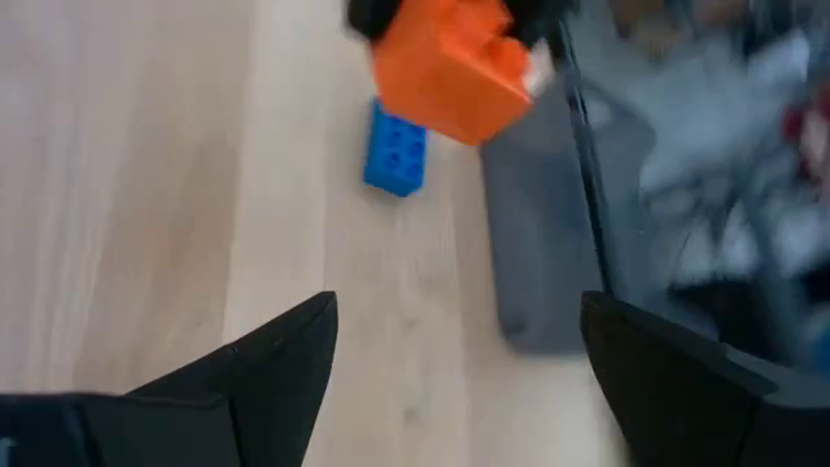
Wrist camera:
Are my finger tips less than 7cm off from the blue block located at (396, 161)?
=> No
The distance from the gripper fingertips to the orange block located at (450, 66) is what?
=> 0.058m
